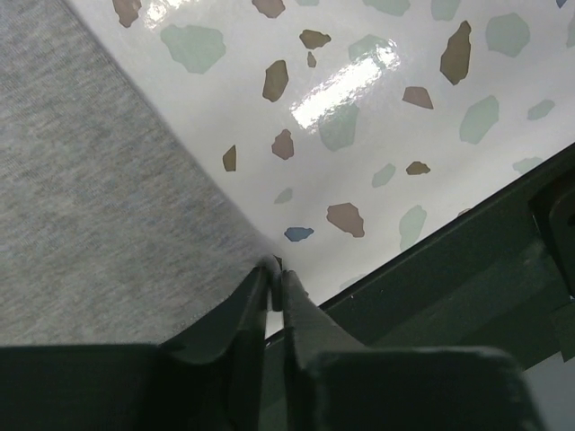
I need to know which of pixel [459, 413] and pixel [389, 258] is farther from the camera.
pixel [389, 258]
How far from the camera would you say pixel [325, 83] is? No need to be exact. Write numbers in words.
twelve centimetres
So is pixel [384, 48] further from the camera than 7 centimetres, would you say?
yep
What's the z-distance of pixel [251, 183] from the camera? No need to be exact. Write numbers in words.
fourteen centimetres
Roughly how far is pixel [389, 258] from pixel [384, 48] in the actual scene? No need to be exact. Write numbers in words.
nine centimetres
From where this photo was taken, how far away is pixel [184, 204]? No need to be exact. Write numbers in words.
fourteen centimetres
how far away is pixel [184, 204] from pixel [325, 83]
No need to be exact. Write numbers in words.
seven centimetres
